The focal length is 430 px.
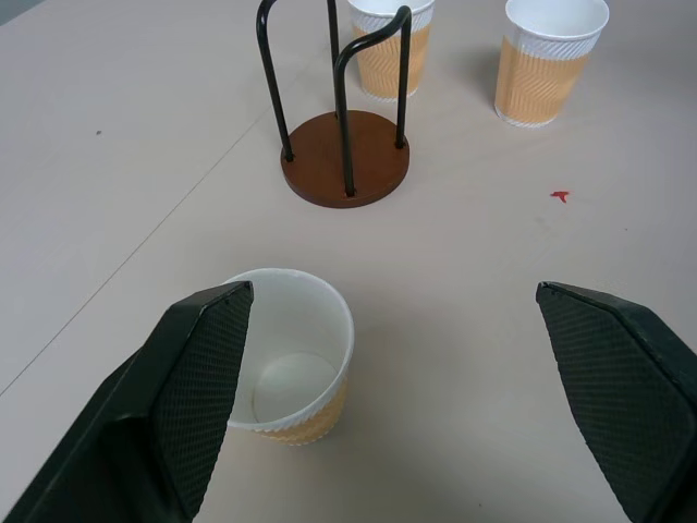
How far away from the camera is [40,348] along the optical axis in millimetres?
287

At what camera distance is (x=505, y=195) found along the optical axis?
0.326 meters

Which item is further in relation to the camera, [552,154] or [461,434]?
[552,154]

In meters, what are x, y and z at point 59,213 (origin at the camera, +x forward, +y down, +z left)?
(0.352, -0.042, 0.240)

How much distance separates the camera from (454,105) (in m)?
0.387

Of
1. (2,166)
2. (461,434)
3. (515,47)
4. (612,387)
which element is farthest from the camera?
(2,166)

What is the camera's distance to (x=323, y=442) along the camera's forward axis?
23.7 centimetres

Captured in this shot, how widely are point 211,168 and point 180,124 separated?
7.1 cm

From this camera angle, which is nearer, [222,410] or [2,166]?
[222,410]

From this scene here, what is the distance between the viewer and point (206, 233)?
1.079ft

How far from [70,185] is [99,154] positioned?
40 mm

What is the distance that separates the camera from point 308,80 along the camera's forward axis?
41.7 centimetres

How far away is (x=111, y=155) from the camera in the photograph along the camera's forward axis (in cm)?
38.4

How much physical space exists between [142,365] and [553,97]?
36.2 cm

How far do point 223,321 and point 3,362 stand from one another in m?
0.291

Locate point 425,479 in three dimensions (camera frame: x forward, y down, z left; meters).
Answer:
(0.226, 0.115, -0.041)

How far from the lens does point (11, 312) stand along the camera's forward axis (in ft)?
0.999

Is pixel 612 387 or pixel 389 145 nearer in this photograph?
pixel 612 387

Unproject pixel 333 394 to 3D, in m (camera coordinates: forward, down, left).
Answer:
(0.192, 0.059, 0.007)

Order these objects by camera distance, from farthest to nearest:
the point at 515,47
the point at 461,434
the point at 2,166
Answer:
the point at 2,166 > the point at 515,47 > the point at 461,434

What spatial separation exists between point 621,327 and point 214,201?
1.048 ft

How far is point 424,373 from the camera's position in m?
0.256

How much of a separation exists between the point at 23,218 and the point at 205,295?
0.362 metres
